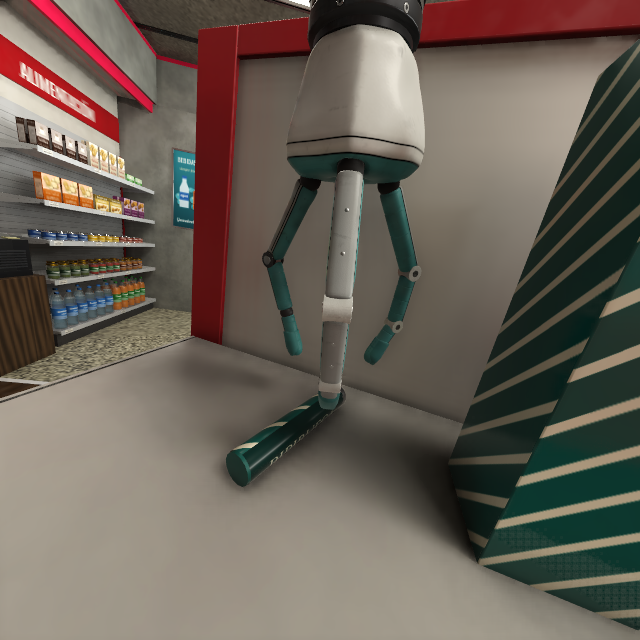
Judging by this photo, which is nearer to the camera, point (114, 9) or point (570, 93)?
point (570, 93)

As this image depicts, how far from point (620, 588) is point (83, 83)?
399.0cm

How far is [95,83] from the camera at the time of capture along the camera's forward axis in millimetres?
2397

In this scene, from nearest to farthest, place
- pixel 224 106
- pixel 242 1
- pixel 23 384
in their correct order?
pixel 224 106, pixel 23 384, pixel 242 1

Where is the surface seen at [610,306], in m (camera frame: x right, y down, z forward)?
(0.117, -0.005, 0.097)

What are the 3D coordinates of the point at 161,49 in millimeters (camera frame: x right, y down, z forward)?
(-1722, -2939, 2620)

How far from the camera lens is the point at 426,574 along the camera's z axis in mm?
130

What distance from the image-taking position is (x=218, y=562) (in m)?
0.120

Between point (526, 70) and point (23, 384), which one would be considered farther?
point (23, 384)

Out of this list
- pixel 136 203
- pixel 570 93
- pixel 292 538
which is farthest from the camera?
pixel 136 203

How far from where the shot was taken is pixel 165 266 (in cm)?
320.8

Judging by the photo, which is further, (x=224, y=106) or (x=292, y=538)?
(x=224, y=106)

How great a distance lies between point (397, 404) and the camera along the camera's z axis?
0.284m

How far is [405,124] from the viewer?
120mm

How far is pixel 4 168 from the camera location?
1.758 metres

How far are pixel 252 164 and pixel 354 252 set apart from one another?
25.4 centimetres

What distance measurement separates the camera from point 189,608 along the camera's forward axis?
10.4 cm

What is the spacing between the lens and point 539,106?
203mm

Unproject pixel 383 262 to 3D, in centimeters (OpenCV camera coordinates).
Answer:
(7.1, -6.4, 26.8)

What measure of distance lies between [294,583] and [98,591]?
8.5 cm

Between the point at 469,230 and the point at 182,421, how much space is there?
0.317 m

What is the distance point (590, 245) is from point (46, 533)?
0.297 meters
